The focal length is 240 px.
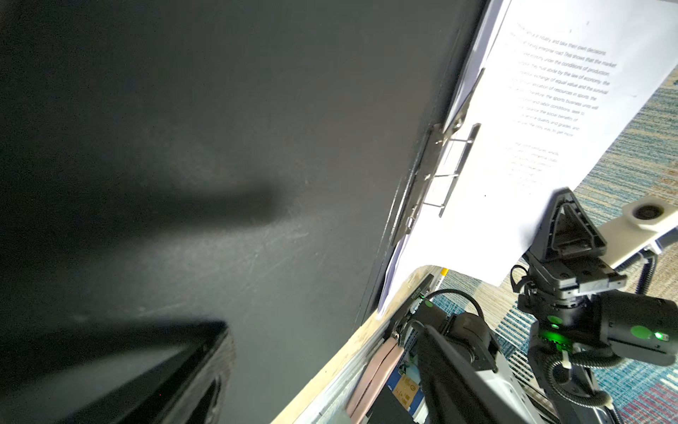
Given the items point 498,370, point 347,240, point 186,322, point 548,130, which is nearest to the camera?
point 186,322

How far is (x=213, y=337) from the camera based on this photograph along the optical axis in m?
0.09

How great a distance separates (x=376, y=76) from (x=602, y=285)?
0.35 metres

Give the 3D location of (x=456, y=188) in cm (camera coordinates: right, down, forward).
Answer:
(13.4, -1.8, 25.0)

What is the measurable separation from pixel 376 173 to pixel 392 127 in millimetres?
22

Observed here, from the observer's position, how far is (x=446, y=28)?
4.26 inches

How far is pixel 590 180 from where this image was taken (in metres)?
0.52

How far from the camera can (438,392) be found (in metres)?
0.08

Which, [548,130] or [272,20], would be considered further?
[548,130]

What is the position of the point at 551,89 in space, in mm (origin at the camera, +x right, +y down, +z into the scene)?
(190, -93, 203)

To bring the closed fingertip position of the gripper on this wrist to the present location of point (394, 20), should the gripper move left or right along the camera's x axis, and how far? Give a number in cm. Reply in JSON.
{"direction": "right", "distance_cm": 2.3}

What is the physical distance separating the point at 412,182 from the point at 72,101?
161 mm

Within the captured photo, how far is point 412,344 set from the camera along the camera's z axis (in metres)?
0.44

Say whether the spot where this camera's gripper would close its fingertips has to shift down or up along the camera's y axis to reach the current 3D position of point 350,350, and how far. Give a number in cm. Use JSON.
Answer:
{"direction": "down", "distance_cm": 9.8}

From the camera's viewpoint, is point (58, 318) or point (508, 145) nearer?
point (58, 318)

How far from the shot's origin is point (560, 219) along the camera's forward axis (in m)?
0.27

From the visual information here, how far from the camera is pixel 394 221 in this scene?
0.17 metres

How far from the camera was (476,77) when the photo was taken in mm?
143

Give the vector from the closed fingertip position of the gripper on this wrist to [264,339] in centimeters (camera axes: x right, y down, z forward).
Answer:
(-3.1, 0.9, 2.1)

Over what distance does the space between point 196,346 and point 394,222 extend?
0.444 ft

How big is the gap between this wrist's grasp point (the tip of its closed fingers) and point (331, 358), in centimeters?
14.6

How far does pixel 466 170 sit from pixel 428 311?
298mm

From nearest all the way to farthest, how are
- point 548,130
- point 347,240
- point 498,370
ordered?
point 347,240 < point 548,130 < point 498,370

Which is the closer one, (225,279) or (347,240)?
(225,279)

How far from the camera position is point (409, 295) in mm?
424

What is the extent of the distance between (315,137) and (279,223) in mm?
31

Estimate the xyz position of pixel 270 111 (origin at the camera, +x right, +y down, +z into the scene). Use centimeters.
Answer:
(-1.6, -2.4, 6.3)
